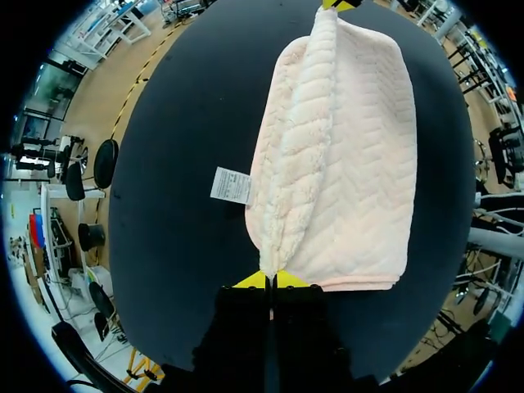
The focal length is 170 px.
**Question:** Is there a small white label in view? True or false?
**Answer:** true

